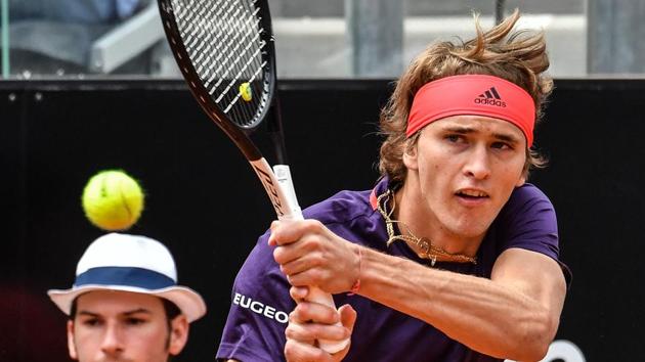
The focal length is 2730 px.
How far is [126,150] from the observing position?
8.34 m

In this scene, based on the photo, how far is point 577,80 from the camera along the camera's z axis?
27.4 feet

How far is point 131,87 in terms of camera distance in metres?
8.35

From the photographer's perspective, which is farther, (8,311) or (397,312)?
(8,311)

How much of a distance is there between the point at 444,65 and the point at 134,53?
290 centimetres

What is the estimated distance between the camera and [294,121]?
837 centimetres

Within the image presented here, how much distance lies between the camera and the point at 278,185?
5.65 metres

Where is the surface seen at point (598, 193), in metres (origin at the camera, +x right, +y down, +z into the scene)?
(0.85, 0.04, 8.39)

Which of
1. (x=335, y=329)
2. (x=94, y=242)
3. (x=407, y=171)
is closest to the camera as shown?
(x=335, y=329)

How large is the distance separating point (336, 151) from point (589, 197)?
79 cm

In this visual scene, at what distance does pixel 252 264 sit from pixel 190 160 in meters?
1.89

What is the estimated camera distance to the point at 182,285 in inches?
326

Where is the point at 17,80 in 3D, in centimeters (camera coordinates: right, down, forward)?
(-92, -31, 827)

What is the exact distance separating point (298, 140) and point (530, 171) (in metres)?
0.72

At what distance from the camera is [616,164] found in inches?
331

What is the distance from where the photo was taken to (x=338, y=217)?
6660 mm

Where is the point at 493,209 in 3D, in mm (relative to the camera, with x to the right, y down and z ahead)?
(401, 66, 6391)

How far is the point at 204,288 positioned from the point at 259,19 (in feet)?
6.79

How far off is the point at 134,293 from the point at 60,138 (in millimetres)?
702

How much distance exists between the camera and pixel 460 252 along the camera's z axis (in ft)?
22.1

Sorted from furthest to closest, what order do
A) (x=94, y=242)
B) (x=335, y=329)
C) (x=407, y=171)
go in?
(x=94, y=242), (x=407, y=171), (x=335, y=329)

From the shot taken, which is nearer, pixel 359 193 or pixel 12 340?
pixel 359 193
